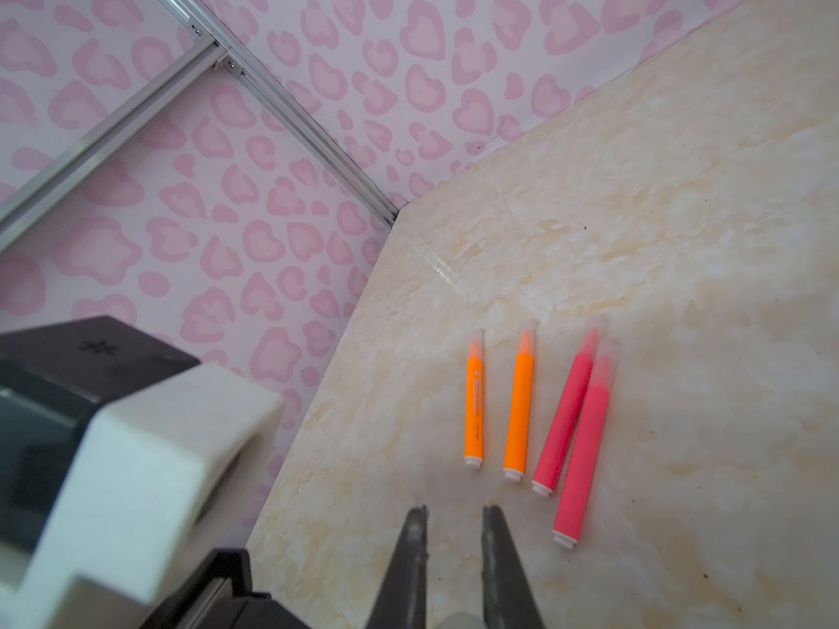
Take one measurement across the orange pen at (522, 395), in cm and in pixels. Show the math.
True size: about 13.7 cm
Endpoints: (512, 481), (531, 320)
Size in the image = sqrt((531 - 512)^2 + (481 - 320)^2) = 162 px
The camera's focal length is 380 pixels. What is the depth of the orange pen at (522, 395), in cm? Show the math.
Distance = focal length * true size / size in the image = 380 * 13.7 / 162 = 32.1 cm
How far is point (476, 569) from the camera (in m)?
0.264
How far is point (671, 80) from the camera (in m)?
0.413
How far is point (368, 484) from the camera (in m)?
0.387
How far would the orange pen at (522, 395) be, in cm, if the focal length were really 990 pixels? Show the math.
Distance = focal length * true size / size in the image = 990 * 13.7 / 162 = 83.7 cm
